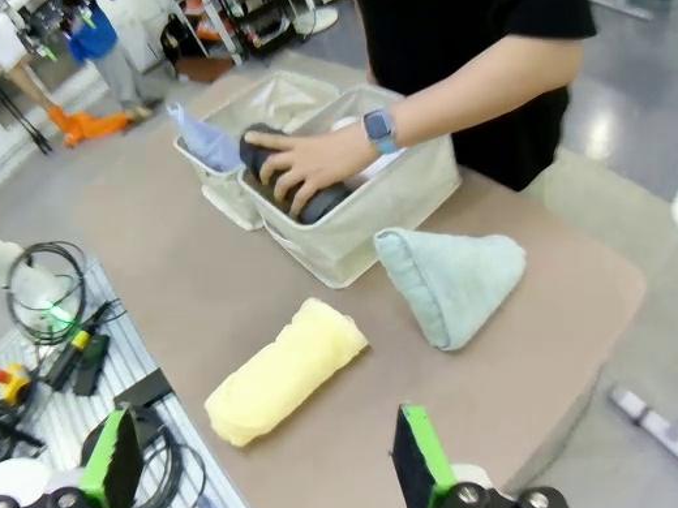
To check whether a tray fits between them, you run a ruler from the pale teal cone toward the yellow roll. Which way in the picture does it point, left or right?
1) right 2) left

2) left

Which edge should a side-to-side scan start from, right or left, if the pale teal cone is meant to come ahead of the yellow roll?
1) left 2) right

2) right

